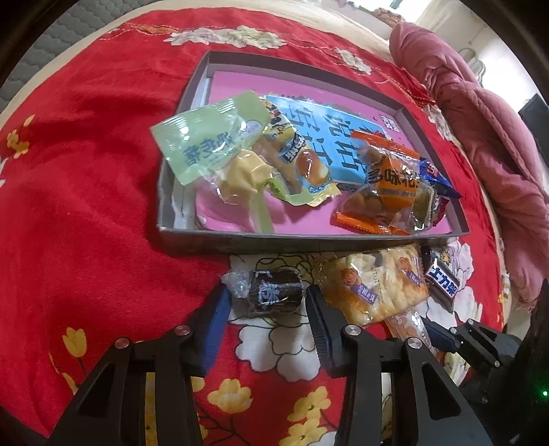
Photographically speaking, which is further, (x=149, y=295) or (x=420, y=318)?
(x=420, y=318)

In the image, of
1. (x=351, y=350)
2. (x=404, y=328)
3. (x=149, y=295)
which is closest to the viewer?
(x=351, y=350)

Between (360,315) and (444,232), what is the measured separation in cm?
18.3

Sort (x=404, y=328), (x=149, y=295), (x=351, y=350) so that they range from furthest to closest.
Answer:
(x=404, y=328) → (x=149, y=295) → (x=351, y=350)

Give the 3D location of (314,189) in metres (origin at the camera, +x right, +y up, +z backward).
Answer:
(0.029, 0.030, -0.134)

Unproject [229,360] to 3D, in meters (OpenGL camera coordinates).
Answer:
(-0.022, -0.068, -0.100)

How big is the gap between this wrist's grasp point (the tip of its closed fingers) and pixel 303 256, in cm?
3.0

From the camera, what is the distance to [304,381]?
0.10m

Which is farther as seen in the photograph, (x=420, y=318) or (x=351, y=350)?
(x=420, y=318)

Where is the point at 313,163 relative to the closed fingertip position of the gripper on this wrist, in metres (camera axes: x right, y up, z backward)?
(0.029, 0.083, -0.005)

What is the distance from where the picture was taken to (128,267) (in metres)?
0.09

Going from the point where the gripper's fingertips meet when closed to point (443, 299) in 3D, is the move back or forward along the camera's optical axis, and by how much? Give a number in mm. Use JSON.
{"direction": "forward", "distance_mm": 27}

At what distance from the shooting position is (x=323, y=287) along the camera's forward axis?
12.3 centimetres

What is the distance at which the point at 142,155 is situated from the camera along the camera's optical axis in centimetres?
12.8

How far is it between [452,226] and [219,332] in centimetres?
27.7

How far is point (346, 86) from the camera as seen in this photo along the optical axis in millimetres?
226

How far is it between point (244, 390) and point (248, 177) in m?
0.12

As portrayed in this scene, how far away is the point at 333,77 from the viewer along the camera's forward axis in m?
0.21

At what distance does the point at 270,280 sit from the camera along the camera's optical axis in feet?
0.37

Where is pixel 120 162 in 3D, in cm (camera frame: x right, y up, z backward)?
(-11.2, 5.4, -12.3)

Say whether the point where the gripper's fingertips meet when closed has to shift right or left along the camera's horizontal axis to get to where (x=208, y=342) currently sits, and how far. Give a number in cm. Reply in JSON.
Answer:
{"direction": "left", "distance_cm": 2.4}

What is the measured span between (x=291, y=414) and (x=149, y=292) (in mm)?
107

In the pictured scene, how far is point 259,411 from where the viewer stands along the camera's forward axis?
0.09 metres

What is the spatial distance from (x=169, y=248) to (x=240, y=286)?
0.144 feet

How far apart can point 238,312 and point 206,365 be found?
4.7cm

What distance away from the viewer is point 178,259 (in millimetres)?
106

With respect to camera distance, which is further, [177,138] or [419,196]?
[419,196]
